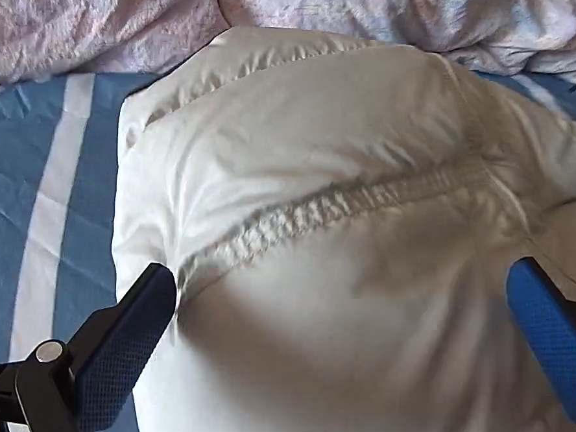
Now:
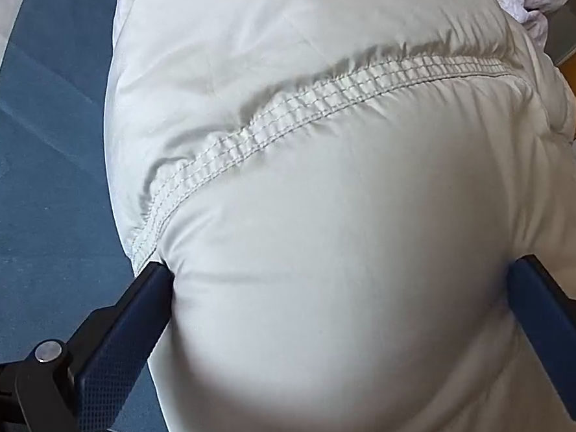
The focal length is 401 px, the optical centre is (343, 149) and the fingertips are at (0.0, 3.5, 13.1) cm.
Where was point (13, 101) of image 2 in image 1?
[74, 256]
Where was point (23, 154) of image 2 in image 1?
[85, 296]
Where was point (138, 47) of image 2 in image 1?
[119, 218]
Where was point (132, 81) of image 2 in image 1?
[117, 244]
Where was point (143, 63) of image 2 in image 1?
[122, 231]
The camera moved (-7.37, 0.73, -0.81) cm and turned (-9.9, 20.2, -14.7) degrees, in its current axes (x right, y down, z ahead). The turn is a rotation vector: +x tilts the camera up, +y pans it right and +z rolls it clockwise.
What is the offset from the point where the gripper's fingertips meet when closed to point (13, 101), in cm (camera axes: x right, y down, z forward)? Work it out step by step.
In image 1: (74, 256)
Lens distortion: large, but it mostly cancels out here
Corrected for the turn = (74, 256) rotated by (9.9, -20.2, 14.7) degrees = (-218, 92)
Shift in x = -218 - 13 = -231 px
Pixels from centre = -218 - 343 = -561 px
Depth = (focal length · move right - pixels from centre · move ahead) / shift = (401 · (-7.37) - (-561) · (-0.81)) / (-231) = (-2955.37 - 454.41) / (-231) = -3409.78 / (-231) = 14.8 cm
Right of the camera ≈ -16.4 cm
Down from the camera ≈ -2.4 cm
From the fingertips = (right, down, depth) - fingertips = (-16.4, -2.4, 14.8) - (0.0, 3.5, 13.1) = (-16.4, -5.9, 1.7) cm
Between the fingers? no
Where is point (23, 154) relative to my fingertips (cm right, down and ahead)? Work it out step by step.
In image 1: (85, 296)
Lens distortion: too large to triangulate
Estimated depth ≈ 13.3 cm
Right of the camera ≈ -13.9 cm
Down from the camera ≈ 0.2 cm
From the fingertips = (right, down, depth) - fingertips = (-13.9, 0.2, 13.3) - (0.0, 3.5, 13.1) = (-13.9, -3.3, 0.2) cm
Between the fingers? no
